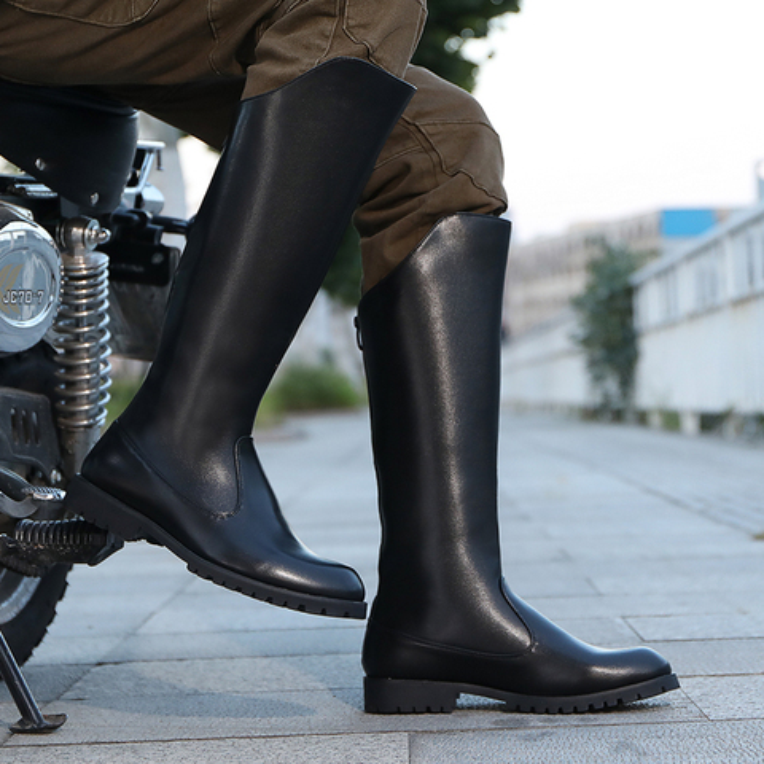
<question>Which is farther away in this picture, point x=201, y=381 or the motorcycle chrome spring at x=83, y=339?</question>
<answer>The motorcycle chrome spring at x=83, y=339</answer>
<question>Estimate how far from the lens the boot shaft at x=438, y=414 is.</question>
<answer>Approx. 5.3 feet</answer>
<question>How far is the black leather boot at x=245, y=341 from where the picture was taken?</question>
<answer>Approx. 4.9 feet</answer>
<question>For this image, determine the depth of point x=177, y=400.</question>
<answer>Approx. 4.9 feet</answer>
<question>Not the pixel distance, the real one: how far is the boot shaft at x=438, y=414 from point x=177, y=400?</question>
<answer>Approx. 0.9 feet</answer>
